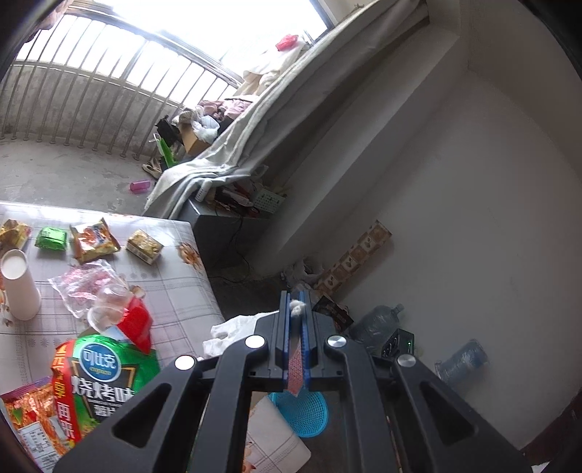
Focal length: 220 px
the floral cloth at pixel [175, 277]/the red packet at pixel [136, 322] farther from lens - The floral cloth.
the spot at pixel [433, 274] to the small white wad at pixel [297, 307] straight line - 177 centimetres.
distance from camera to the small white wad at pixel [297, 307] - 11 centimetres.
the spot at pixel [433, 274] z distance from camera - 147 centimetres.
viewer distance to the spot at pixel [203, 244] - 99 centimetres.
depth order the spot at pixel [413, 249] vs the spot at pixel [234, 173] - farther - The spot at pixel [413, 249].
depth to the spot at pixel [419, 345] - 150 centimetres.
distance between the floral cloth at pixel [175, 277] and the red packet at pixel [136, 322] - 21 centimetres.
